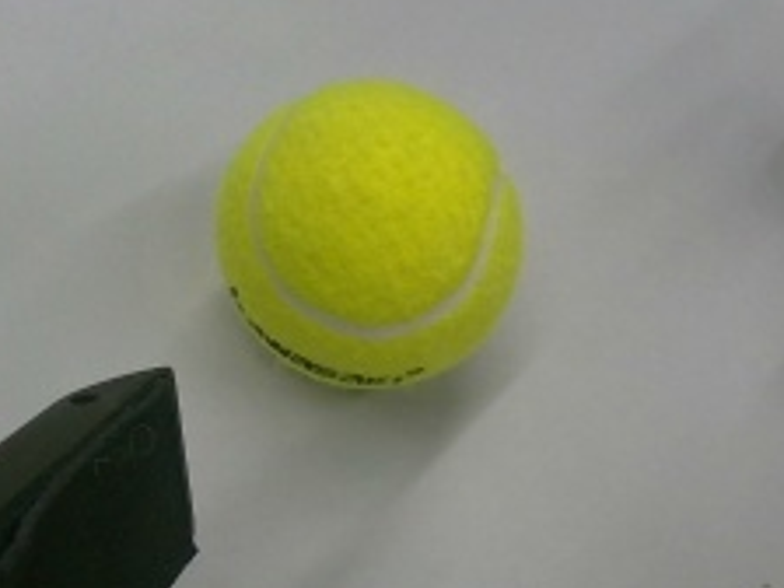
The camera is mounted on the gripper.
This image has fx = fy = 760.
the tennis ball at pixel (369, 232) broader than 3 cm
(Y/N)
Y

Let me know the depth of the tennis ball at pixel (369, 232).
I'd estimate 13.9 cm.

